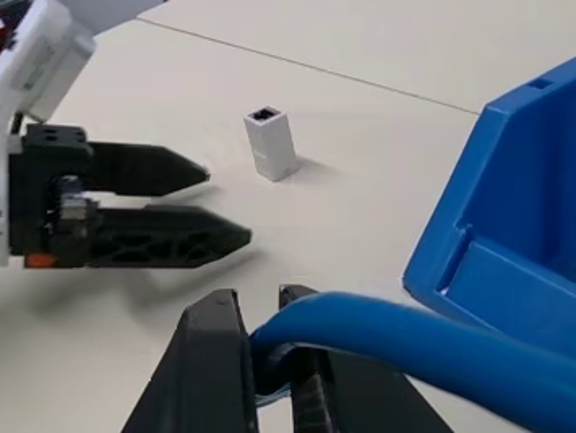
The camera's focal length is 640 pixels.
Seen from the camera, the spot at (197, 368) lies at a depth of 7cm.
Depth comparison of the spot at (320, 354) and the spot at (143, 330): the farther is the spot at (143, 330).
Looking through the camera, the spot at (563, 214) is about 22cm away.
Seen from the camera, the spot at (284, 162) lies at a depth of 35cm.
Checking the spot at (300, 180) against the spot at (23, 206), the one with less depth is the spot at (23, 206).
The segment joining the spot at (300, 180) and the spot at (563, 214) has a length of 15cm.
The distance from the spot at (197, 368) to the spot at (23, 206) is 21cm.
